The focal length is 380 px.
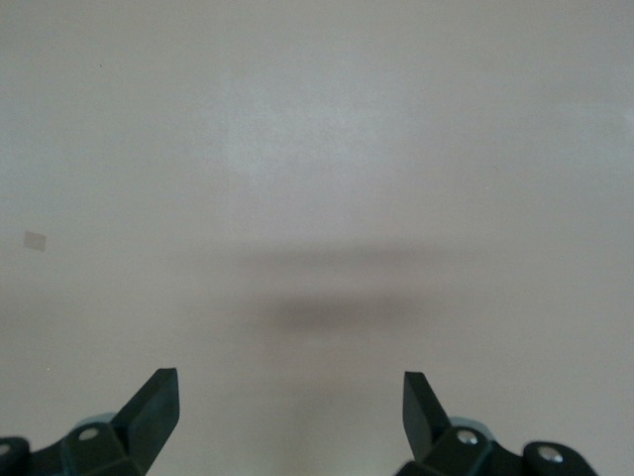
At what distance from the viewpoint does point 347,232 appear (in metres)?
0.539

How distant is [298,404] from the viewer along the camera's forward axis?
57.8 cm

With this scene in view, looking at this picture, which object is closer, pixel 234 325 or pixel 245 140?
pixel 245 140

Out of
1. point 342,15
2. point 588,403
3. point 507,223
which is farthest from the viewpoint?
point 588,403

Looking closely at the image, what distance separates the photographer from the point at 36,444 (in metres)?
0.585

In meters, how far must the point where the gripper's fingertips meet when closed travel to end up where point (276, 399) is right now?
0.454

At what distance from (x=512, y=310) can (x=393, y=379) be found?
20.1cm

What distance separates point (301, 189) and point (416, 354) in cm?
29.4

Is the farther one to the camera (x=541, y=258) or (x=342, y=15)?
(x=541, y=258)

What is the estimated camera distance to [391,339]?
563 mm

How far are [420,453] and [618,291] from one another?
58.9 centimetres

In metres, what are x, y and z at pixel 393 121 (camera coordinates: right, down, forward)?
(0.100, -0.159, 0.516)

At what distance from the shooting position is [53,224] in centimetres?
53.5

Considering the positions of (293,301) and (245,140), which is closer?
(245,140)

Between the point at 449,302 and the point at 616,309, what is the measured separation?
9.78 inches

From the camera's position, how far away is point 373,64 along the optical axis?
50.5 centimetres

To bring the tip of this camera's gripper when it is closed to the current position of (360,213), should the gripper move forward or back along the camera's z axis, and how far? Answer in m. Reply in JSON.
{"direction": "forward", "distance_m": 0.371}

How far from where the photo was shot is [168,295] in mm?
551

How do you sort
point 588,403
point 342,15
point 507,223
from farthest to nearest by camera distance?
1. point 588,403
2. point 507,223
3. point 342,15

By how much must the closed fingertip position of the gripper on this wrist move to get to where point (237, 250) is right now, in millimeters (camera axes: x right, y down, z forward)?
(-105, -44, 378)

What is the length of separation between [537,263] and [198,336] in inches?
19.77

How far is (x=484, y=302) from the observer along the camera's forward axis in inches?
21.85

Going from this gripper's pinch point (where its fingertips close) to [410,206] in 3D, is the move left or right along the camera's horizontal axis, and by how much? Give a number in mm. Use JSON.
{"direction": "right", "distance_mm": 138}

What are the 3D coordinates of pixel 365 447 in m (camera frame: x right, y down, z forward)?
(0.070, 0.321, 0.588)

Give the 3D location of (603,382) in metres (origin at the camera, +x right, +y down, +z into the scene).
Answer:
(0.429, 0.215, 0.572)

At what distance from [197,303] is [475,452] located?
19.92 inches

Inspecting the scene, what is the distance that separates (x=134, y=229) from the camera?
53.7 centimetres
